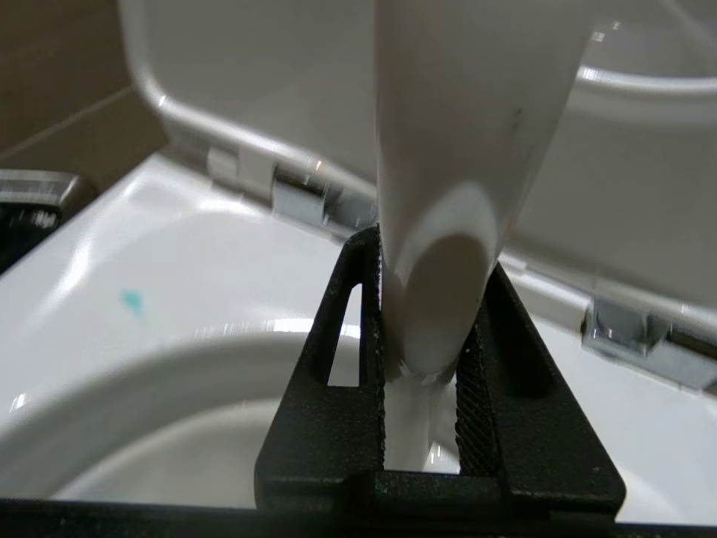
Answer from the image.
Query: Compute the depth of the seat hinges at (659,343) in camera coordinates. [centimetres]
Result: Close to 21.4 cm.
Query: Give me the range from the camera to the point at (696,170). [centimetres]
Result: I'd say 16.6 cm.
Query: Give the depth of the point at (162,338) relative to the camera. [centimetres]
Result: It's roughly 21.5 cm from the lens.
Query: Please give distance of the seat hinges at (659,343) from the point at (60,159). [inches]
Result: Close to 24.4 in.
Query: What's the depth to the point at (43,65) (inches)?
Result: Depth: 20.0 in.
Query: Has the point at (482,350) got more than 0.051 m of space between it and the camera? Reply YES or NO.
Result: YES
